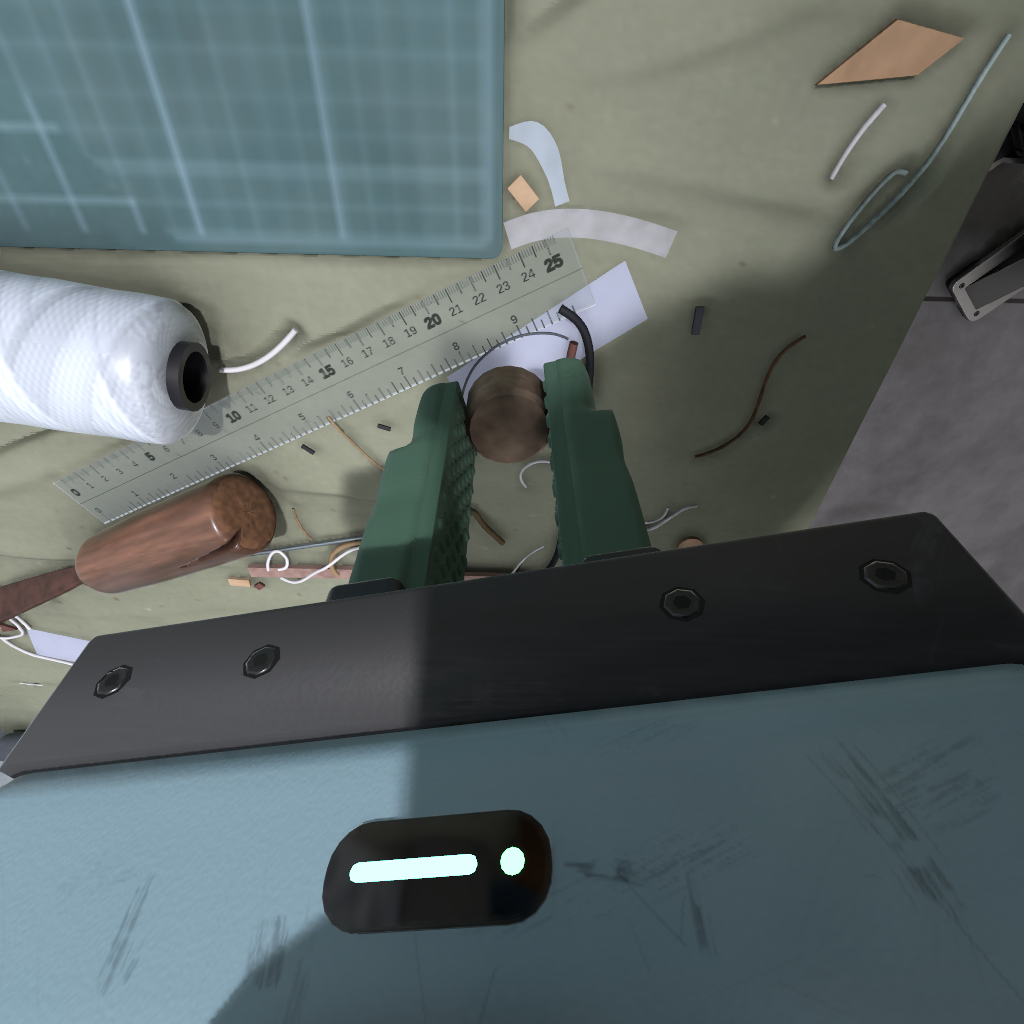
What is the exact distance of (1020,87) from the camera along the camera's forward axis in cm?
16.5

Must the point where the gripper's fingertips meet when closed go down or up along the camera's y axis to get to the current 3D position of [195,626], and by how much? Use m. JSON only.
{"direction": "down", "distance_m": 0.045}

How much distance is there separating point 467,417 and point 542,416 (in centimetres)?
1.9

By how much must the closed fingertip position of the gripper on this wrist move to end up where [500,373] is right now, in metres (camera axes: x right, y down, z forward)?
(-0.002, -0.006, -0.009)

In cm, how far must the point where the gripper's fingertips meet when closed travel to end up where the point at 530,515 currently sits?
12.8

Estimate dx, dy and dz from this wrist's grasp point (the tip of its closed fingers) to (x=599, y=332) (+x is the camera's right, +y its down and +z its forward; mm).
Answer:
(35, -41, 64)

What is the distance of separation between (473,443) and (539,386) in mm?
23

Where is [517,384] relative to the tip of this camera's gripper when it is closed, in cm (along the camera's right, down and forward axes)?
(0.2, -0.2, -1.4)

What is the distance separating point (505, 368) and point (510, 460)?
24 millimetres

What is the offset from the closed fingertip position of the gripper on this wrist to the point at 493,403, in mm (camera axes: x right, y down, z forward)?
(-4, 3, -14)

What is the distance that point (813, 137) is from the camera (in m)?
0.171

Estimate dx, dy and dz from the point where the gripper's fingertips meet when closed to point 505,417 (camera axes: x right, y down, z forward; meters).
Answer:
(-0.001, 0.006, -0.012)

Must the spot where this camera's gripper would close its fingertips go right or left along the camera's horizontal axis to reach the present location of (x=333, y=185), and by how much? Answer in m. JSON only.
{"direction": "left", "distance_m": 0.058}

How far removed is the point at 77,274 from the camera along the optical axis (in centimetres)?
20.0

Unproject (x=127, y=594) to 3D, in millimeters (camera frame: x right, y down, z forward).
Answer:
(-222, 48, 314)

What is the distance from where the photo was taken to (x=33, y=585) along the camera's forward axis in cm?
29.6

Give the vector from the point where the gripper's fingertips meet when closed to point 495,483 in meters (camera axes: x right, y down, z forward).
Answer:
(-0.007, 0.016, 0.111)

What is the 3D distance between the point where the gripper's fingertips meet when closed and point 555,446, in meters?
0.043

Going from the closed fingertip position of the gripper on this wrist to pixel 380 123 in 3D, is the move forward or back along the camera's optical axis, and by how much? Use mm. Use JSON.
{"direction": "forward", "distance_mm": 19}

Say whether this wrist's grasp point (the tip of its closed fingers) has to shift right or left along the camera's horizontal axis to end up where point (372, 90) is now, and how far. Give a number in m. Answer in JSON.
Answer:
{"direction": "left", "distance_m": 0.041}
